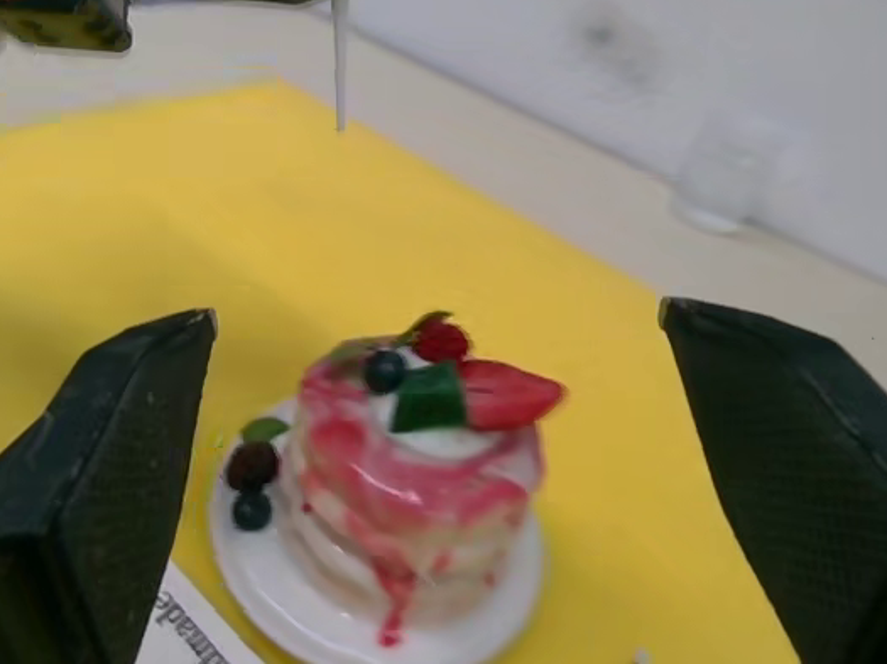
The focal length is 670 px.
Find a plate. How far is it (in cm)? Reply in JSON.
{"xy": [267, 583], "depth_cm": 21.2}
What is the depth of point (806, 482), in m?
0.069
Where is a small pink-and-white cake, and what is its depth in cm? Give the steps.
Pixel: (413, 453)
Edge pixels: (343, 605), (466, 336)
Apparent size = √((466 - 343)² + (605 - 336)²) = 296 px
Real size ≈ 9.3 cm
Distance = focal length · real size / apparent size = 670 · 9.3 / 296 = 21.1 cm
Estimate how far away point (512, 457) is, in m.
0.205
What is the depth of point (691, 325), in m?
0.094
